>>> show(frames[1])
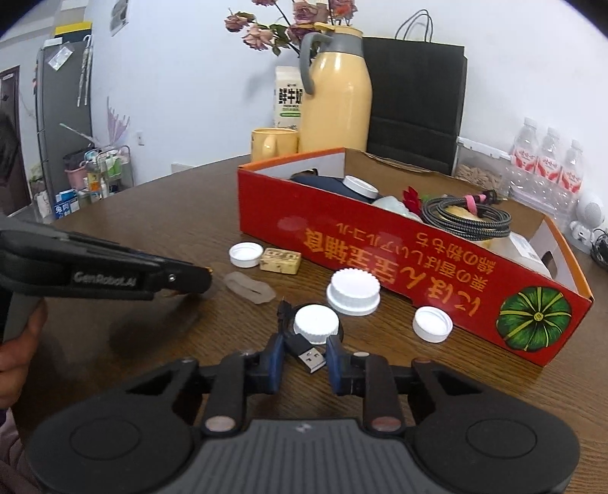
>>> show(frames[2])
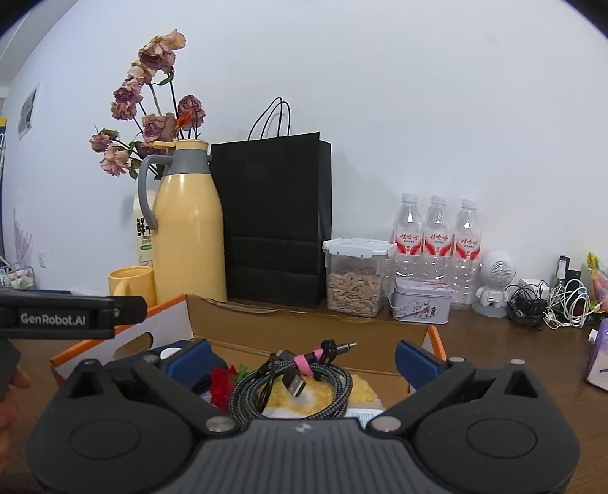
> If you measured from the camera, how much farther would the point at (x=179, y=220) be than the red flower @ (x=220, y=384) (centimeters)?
22.8 cm.
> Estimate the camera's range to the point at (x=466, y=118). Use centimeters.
46.7 cm.
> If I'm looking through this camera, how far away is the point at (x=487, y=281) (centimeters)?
49.3 cm.
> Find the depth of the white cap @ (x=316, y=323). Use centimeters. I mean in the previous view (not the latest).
17.2 cm.
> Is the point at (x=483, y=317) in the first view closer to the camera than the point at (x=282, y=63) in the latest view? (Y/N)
Y.
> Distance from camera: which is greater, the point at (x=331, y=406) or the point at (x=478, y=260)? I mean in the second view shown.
The point at (x=478, y=260).
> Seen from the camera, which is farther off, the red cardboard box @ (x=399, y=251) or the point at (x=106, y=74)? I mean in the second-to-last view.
The point at (x=106, y=74).
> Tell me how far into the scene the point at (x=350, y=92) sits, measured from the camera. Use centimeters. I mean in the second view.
52.6 cm.
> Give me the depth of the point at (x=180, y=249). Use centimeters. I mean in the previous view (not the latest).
26.7 cm.
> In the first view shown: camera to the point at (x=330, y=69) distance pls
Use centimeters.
41.6 cm.
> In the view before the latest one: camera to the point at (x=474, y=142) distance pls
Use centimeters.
42.9 cm.
